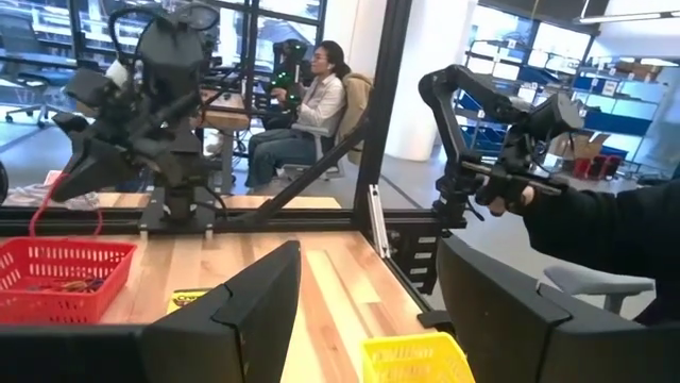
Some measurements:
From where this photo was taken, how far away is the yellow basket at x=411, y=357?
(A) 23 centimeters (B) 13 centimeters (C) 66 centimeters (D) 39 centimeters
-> D
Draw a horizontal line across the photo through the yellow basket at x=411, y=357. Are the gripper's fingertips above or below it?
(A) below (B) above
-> B
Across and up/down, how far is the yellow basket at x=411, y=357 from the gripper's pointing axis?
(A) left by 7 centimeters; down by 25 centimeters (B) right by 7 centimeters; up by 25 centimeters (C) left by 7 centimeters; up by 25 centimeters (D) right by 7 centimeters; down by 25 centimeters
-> D
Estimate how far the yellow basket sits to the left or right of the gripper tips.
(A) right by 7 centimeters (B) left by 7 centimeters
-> A
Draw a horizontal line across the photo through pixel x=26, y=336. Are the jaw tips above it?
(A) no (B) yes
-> B
